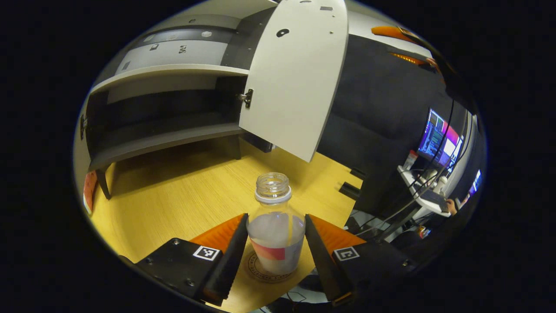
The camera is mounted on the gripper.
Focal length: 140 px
1. I'm trying to figure out how much farther back the cabinet near <165, 113> is than the bottle near <275, 225>. Any idea?
1: 0.233 m
2: 0.081 m
3: 0.137 m
4: 0.048 m
1
2. I'm trying to figure out how much farther back the spot at <316, 161> is than the spot at <331, 220>. Any idea?
1: 0.376 m
2: 0.980 m
3: 0.233 m
4: 0.607 m
3
3. I'm trying to figure out how much farther back the spot at <290, 181> is than the spot at <259, 255>. Any idea?
1: 0.247 m
2: 0.125 m
1
4. I'm trying to figure out how much farther back the spot at <355, 81> is than the spot at <309, 202>. Any idea?
1: 0.209 m
2: 0.430 m
2
5. Where along the depth axis is the spot at <242, 185>, counting from the camera?
1: 0.313 m
2: 0.161 m
1
